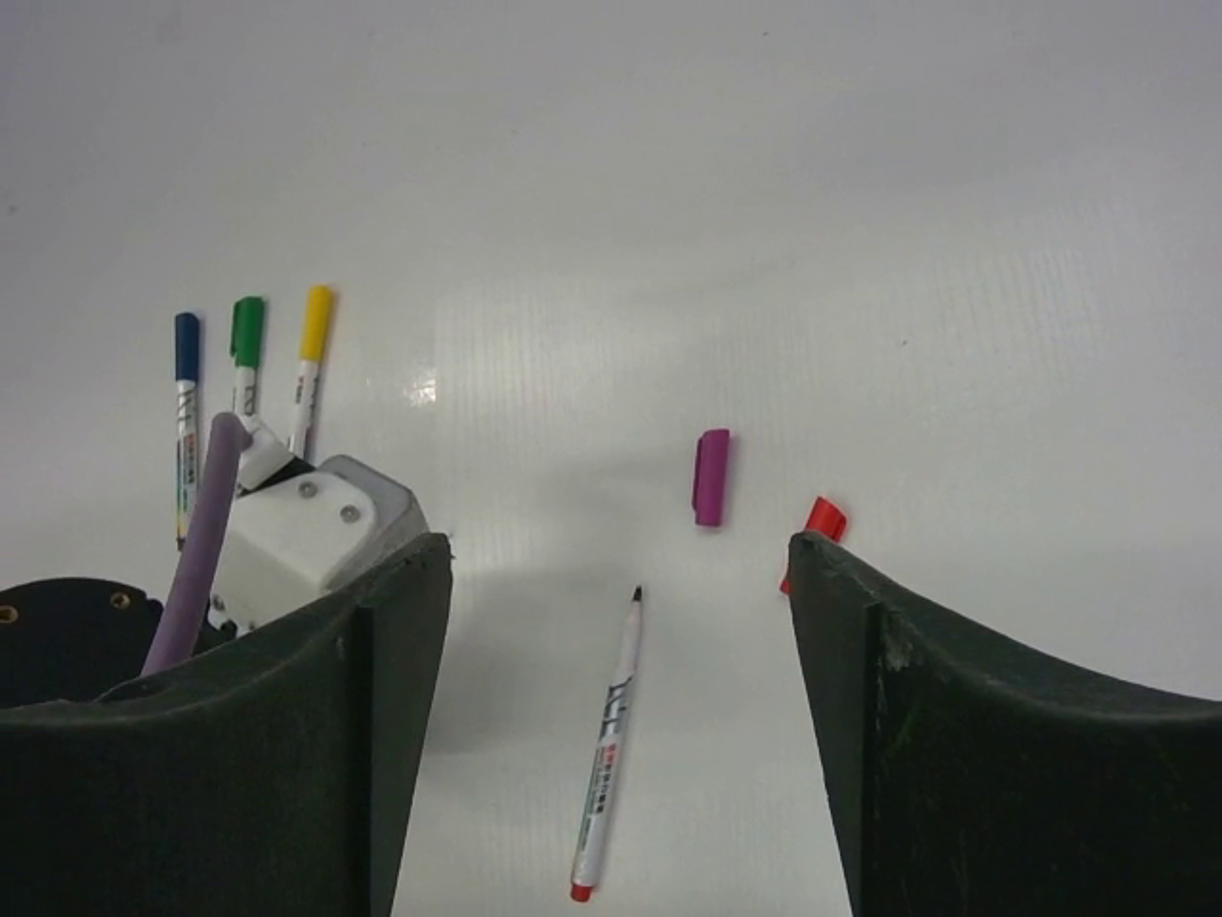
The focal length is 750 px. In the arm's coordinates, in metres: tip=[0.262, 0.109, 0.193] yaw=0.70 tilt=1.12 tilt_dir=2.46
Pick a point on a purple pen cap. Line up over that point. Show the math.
Purple pen cap: pixel (715, 444)
Going straight down, the gripper lands at: (777, 580)
Gap right in the image ~ -0.022 m
Gap up in the image ~ 0.058 m
Image right, in the arm's axes = (cos(yaw), sin(yaw)) = (cos(0.70), sin(0.70)) = (0.765, 0.644)
Image up, in the arm's axes = (-sin(yaw), cos(yaw)) = (-0.644, 0.765)
Move = gap right * image right + gap up * image up = -0.022 * (0.765, 0.644) + 0.058 * (-0.644, 0.765) = (-0.054, 0.030) m
Target = tip + move = (0.262, 0.109) + (-0.054, 0.030) = (0.208, 0.139) m
Distance to move = sqrt((-0.054)**2 + 0.030**2) = 0.062 m
Already lined up (within 0.02 m)? 0.062 >= 0.02, so no
